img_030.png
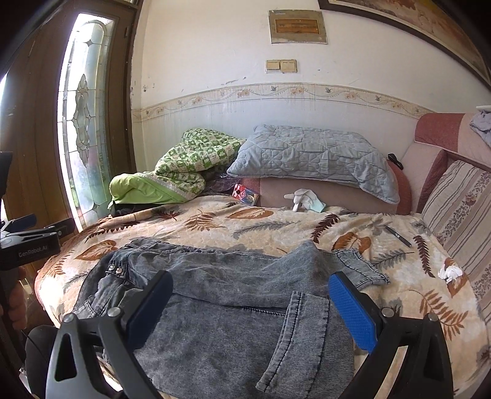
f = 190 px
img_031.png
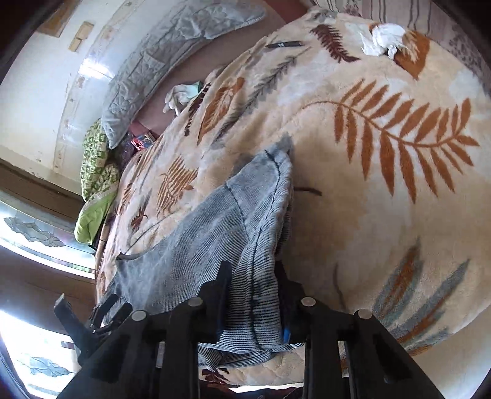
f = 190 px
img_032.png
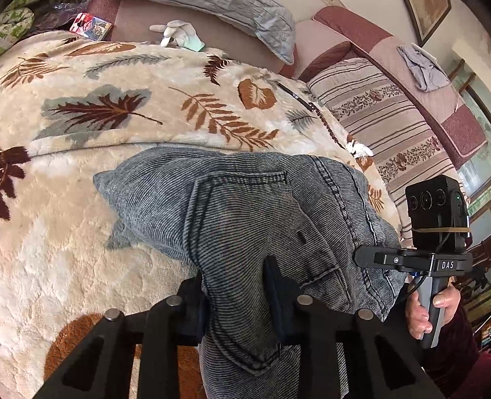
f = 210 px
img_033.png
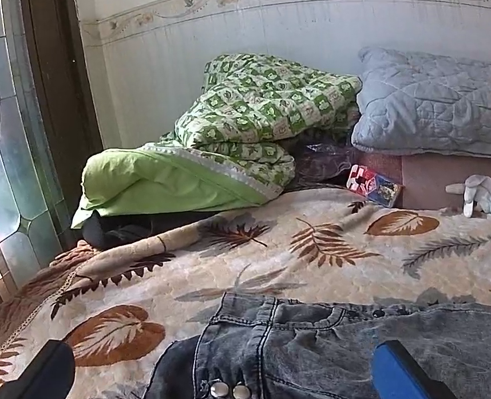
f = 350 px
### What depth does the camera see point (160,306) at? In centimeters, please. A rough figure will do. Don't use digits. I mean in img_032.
Seven centimetres.

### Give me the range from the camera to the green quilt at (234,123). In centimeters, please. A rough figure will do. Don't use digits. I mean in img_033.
Seventy-one centimetres.

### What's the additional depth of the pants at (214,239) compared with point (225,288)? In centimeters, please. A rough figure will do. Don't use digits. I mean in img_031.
Nine centimetres.

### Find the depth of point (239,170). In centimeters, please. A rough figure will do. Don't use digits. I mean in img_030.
Seventy centimetres.

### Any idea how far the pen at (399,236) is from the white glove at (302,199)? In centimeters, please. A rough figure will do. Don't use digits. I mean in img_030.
Forty centimetres.

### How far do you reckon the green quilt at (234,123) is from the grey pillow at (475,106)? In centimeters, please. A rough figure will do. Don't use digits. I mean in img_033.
Fifty centimetres.

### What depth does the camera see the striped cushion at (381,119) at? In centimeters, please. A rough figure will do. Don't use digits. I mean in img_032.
Fifty-six centimetres.

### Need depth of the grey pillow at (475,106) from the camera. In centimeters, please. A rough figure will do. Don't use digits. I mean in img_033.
Fifty-seven centimetres.

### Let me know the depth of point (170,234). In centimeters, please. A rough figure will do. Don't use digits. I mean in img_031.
Twenty-six centimetres.

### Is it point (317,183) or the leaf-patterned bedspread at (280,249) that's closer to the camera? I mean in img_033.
The leaf-patterned bedspread at (280,249).

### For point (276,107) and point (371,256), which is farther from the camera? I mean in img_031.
Point (276,107).

